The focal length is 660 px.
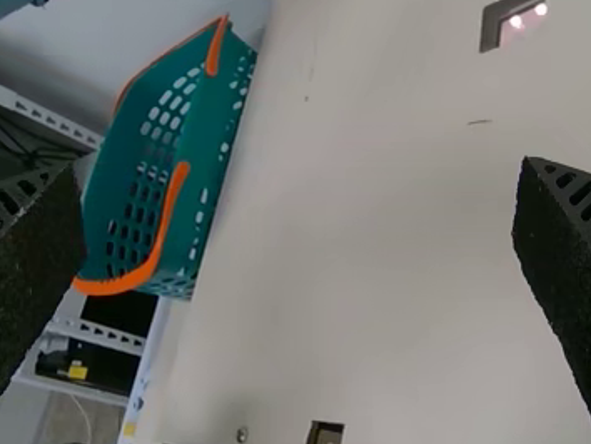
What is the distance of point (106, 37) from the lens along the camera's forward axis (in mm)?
1209

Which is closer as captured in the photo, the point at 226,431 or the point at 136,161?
the point at 226,431

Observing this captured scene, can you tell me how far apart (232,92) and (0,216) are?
2.494 ft

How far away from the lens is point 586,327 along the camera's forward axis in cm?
9.1

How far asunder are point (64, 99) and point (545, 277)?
1505mm

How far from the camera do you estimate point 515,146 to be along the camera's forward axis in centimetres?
48.5

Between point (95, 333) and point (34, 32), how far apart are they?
24.02 inches

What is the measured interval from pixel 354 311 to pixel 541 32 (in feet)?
0.899

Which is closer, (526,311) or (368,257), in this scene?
(526,311)

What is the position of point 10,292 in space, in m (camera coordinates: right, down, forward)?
(-0.041, 0.010, 0.098)

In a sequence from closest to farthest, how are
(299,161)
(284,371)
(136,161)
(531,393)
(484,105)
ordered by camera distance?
(531,393) → (484,105) → (284,371) → (299,161) → (136,161)

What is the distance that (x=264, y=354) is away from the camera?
2.049 ft

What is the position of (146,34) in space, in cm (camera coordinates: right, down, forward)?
(-26.6, -33.7, 117.4)

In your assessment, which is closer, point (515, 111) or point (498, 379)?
point (498, 379)

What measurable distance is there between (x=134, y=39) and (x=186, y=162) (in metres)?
0.527

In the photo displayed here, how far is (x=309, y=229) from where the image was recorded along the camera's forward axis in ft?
2.105

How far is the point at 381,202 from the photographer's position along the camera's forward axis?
0.577 metres

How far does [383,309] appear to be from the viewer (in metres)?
0.529

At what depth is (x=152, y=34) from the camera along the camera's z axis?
1.170 metres

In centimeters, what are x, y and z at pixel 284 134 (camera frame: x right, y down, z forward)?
(-1.1, -9.9, 74.0)

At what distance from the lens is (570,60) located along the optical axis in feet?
1.553

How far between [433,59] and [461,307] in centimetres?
24.6

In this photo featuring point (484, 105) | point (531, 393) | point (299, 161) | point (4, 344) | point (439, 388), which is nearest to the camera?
point (4, 344)
